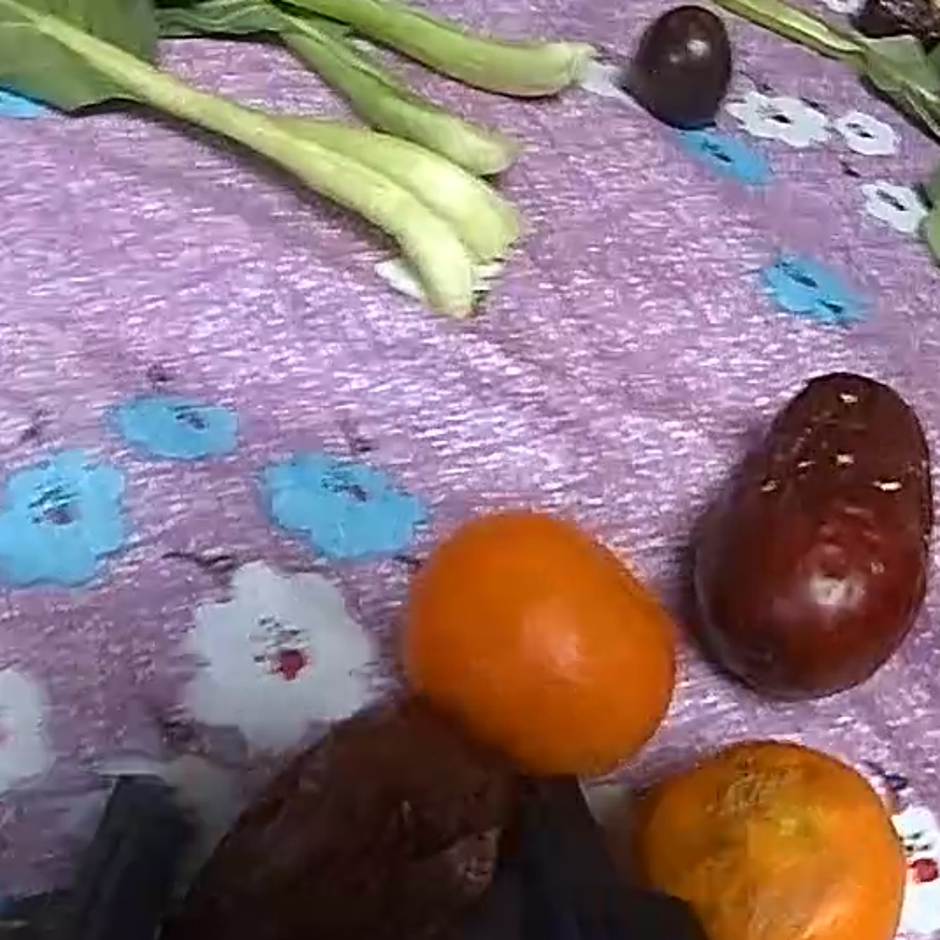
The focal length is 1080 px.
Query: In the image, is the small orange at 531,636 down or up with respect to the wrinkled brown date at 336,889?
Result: up
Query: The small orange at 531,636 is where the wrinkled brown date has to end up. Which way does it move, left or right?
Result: right
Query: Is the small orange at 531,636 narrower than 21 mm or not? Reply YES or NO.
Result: NO
